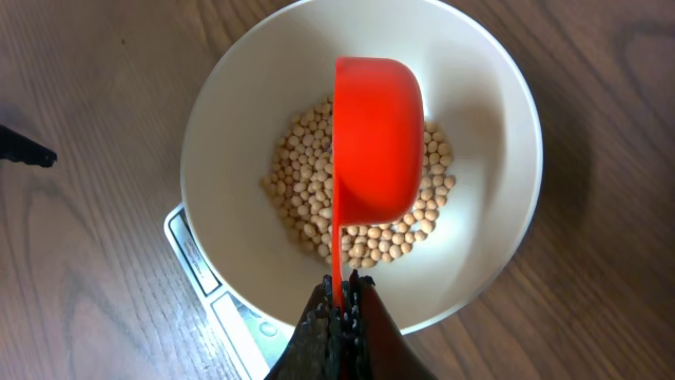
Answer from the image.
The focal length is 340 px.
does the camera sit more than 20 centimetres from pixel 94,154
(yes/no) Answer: yes
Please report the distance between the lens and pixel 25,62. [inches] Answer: 14.1 inches
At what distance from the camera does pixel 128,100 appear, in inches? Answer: 12.6 inches
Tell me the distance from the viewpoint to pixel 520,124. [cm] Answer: 14.6 centimetres
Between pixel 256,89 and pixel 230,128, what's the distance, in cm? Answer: 2.7 centimetres
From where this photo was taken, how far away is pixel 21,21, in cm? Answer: 37.0 centimetres
